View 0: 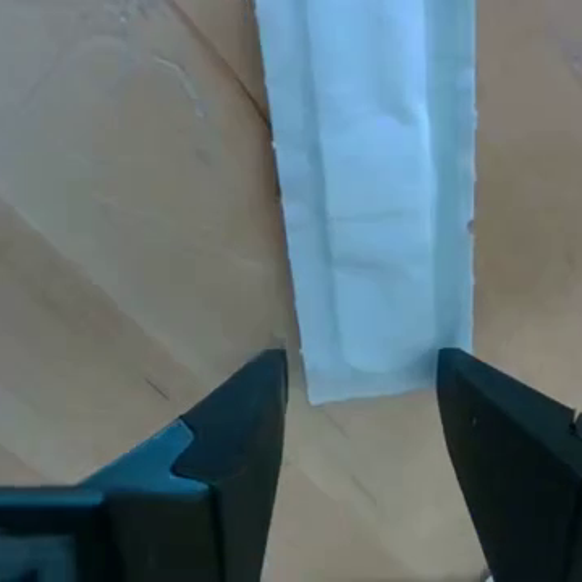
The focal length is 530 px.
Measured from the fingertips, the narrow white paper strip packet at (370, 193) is 4 cm away.
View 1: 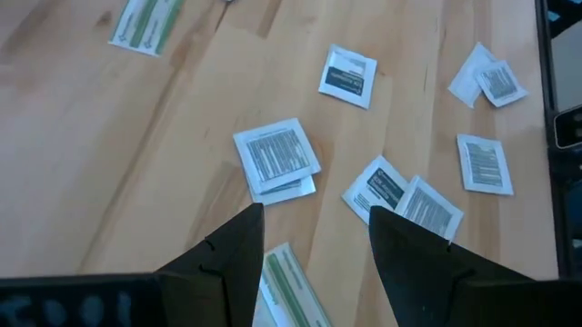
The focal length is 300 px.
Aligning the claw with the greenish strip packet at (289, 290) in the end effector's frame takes 1 cm to the left and 10 cm down.
